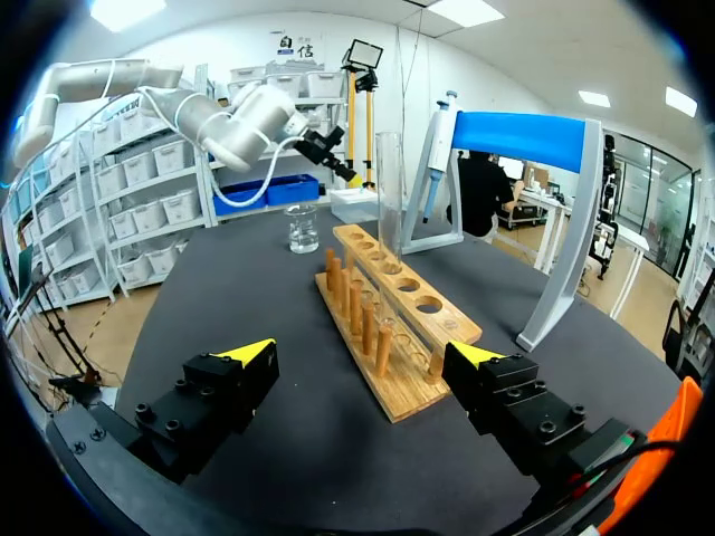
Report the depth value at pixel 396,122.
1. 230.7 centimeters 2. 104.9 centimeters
1
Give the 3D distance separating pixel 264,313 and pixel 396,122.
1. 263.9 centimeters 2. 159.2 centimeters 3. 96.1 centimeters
1
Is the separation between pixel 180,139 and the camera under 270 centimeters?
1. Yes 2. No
1
